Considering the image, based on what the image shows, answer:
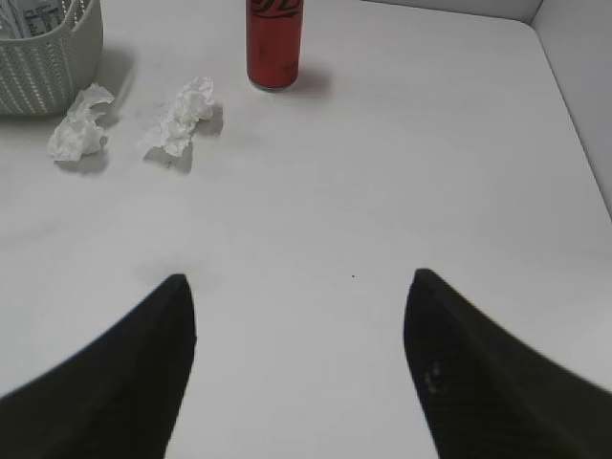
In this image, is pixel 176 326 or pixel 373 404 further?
pixel 373 404

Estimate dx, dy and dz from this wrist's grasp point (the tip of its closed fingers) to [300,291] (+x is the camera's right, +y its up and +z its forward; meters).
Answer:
(-0.005, -0.036, 0.240)

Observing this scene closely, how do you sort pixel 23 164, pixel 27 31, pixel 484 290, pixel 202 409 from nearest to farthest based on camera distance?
pixel 202 409
pixel 484 290
pixel 23 164
pixel 27 31

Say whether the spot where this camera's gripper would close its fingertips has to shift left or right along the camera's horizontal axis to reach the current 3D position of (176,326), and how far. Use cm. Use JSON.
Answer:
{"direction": "left", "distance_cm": 2.8}

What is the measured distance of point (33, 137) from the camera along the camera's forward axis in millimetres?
438

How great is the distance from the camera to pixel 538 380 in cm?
7.3

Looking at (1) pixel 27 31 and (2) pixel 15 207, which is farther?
(1) pixel 27 31

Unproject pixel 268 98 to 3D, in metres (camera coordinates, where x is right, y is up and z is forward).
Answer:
(-0.042, 0.122, 0.501)

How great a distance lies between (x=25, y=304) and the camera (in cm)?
33.8

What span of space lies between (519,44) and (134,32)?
1.569ft

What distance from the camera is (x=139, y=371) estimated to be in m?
0.083

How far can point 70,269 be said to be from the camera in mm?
358

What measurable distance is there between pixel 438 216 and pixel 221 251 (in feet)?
0.631

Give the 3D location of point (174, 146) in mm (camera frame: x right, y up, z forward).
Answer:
(-117, 57, 412)

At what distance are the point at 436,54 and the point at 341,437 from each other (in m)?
0.456

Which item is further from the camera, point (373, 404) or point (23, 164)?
point (23, 164)

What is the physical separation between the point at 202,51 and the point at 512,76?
0.366 meters

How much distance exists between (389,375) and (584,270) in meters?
0.199

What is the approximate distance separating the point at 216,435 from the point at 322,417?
68 mm

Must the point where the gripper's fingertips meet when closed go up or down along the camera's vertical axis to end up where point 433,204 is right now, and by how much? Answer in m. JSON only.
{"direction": "up", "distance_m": 0.033}

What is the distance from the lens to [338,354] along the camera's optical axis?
0.333m

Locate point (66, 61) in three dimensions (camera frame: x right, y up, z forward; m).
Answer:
(-0.216, 0.135, 0.423)

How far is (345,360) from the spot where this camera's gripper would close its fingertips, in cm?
22.5

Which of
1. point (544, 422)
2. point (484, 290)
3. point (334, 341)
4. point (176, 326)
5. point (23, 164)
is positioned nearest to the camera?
point (544, 422)

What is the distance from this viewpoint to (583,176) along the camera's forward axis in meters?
0.467

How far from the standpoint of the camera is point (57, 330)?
1.077 feet

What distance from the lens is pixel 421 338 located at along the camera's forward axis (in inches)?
4.29
